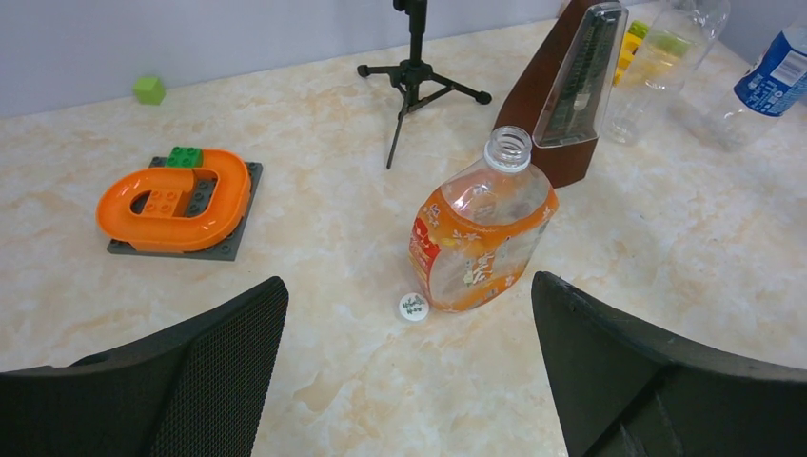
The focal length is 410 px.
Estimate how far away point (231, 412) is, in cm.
10.1
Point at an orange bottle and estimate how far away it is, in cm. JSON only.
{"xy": [481, 238], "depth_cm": 29.2}
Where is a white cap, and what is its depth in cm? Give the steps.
Location: (412, 307)
Edge pixels: (400, 300), (427, 314)
Size in the image = √((427 - 400)² + (314 - 300)²) = 30 px
Actual size ≈ 2.9 cm
Depth = focal length × actual size / size in the image = 410 × 2.9 / 30 = 39.6 cm
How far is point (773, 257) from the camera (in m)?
0.458
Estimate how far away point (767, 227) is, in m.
0.481
